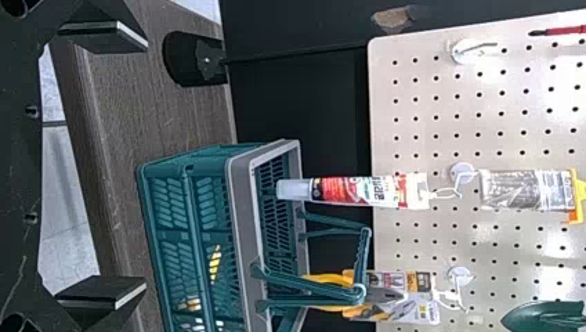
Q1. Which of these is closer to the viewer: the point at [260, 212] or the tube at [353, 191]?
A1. Pretty sure it's the tube at [353, 191].

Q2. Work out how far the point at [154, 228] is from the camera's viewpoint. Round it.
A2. Depth: 38 centimeters.

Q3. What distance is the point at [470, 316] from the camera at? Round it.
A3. 50 centimeters, roughly.

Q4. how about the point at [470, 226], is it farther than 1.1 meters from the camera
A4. no

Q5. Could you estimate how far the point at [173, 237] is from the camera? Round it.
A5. Roughly 37 centimeters from the viewpoint.

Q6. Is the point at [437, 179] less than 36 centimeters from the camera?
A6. no

